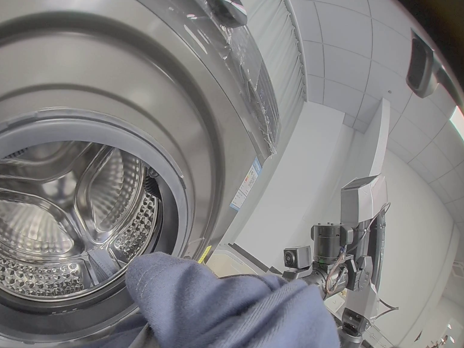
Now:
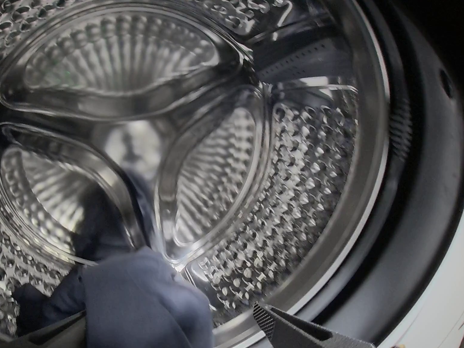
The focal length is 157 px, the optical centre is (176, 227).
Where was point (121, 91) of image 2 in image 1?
[44, 160]
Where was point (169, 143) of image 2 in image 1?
[77, 181]
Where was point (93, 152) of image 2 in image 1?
[36, 195]
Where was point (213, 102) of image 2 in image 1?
[98, 151]
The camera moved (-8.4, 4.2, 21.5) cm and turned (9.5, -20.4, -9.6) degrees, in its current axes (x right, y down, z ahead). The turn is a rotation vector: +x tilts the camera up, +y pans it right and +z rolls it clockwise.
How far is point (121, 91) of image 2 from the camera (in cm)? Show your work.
Match in image 1: (44, 160)
Lens distortion: too large to triangulate
Depth by eye ~ 15.4 cm
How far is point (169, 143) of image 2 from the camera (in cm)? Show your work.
Match in image 1: (77, 181)
Lens distortion: too large to triangulate
Depth by eye ~ 20.7 cm
